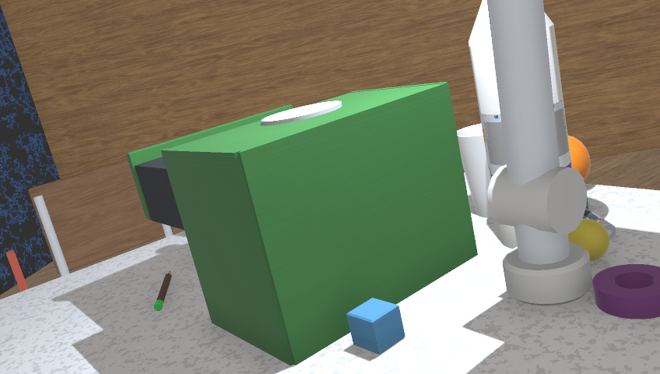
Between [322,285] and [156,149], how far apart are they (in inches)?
12.54

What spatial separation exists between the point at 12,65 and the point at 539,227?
4.565 meters

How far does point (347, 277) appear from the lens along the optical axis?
22.15 inches

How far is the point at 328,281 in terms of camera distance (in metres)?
0.549

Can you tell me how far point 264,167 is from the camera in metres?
0.500

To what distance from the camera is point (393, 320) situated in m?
0.525

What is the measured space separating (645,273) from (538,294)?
91 millimetres

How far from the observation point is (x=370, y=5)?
3.808 meters

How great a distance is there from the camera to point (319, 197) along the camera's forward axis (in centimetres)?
53.7

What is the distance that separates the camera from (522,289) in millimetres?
541

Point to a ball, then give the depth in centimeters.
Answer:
[591,238], 57.9 centimeters

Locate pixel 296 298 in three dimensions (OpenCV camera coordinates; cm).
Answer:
(-3.0, 9.9, 52.8)

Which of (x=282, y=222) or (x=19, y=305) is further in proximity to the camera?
(x=19, y=305)

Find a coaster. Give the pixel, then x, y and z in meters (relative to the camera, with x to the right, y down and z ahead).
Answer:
[301, 113], at (-0.029, -0.076, 0.619)

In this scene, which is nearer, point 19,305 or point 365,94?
point 365,94

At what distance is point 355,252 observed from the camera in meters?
0.566

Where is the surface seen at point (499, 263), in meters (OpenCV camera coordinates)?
(0.182, 0.083, 0.642)

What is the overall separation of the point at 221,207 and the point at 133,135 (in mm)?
4063

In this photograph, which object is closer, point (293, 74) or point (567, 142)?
point (567, 142)
